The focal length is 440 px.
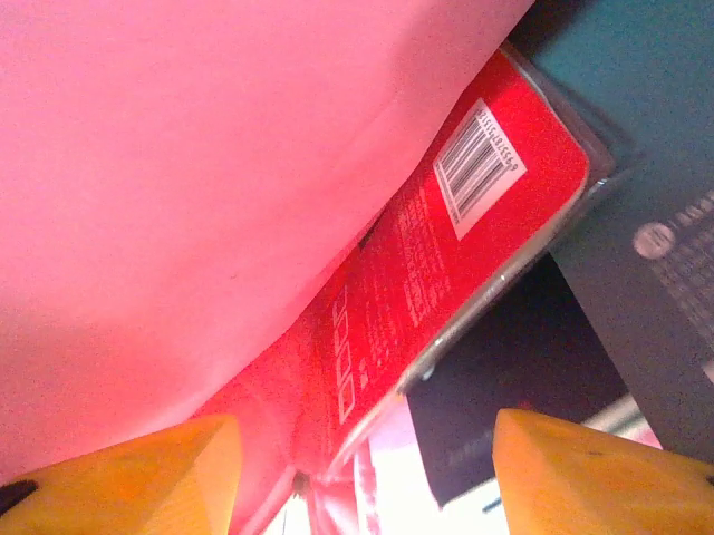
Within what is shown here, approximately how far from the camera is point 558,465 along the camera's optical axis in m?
0.067

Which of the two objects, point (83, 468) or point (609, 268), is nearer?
point (83, 468)

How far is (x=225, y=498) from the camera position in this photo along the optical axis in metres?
0.085

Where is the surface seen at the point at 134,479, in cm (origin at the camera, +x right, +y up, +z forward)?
(-3.4, -3.2, 6.7)

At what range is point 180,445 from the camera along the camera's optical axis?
0.075 meters

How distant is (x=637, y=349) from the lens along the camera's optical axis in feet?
0.286

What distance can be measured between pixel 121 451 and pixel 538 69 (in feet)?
0.458

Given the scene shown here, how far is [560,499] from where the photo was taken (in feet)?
0.208

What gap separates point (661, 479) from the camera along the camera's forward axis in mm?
63

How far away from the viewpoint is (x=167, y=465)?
0.069 metres

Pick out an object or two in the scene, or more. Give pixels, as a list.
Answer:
- red barcoded packet [446,256]

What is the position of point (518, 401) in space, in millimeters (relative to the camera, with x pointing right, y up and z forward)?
(42, -33, 113)

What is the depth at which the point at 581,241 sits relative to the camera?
104 mm

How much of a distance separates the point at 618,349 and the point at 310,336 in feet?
0.428

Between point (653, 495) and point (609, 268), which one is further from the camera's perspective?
point (609, 268)

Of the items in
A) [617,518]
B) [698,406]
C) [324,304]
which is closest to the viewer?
[617,518]

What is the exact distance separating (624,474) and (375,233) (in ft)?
0.412
